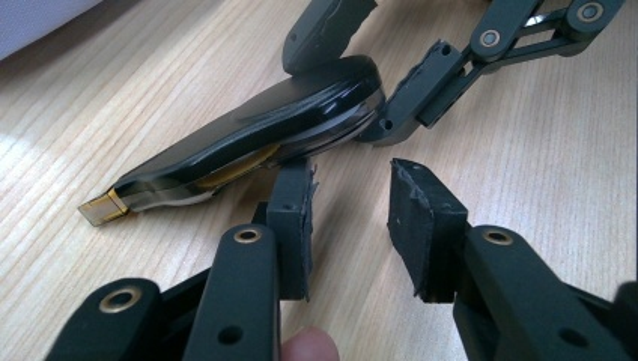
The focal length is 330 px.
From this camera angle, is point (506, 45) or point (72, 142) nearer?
point (506, 45)

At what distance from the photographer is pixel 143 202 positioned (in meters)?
0.10

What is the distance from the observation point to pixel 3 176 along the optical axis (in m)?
0.11

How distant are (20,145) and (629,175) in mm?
233

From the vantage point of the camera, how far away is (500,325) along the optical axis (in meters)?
0.05

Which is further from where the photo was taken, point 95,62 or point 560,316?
point 95,62

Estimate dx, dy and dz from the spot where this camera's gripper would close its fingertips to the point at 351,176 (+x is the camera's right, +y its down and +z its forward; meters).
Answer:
(0.002, -0.003, 0.009)

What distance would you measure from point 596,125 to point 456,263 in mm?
116

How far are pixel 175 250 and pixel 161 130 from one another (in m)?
0.05

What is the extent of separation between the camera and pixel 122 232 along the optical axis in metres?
0.11

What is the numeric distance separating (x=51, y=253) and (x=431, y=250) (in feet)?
0.38

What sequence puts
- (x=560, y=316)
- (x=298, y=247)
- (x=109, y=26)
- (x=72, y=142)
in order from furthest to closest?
(x=109, y=26) → (x=72, y=142) → (x=298, y=247) → (x=560, y=316)

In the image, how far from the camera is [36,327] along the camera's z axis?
9.5cm

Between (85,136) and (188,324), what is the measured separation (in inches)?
3.87

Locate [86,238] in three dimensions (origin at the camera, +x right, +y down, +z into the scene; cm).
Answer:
(-7.6, 1.9, 10.6)

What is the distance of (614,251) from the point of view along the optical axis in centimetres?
11.4

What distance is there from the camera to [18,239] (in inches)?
4.13

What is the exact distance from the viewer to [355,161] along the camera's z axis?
0.12 meters

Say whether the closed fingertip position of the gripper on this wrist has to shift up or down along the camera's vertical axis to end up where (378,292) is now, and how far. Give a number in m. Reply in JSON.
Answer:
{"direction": "down", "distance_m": 0.034}

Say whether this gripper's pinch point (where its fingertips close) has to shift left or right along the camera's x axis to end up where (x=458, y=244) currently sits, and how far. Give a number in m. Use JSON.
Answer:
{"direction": "right", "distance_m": 0.021}

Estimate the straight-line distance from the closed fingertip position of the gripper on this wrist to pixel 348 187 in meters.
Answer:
0.007

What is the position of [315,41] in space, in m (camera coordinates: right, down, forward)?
(-0.001, -0.050, 0.117)

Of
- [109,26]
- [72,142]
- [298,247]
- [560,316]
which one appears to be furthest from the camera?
[109,26]

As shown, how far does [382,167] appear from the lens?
0.404 feet

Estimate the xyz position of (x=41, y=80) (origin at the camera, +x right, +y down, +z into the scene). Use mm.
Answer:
(-114, -41, 133)

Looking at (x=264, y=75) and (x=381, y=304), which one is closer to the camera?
(x=381, y=304)

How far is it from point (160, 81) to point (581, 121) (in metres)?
0.18
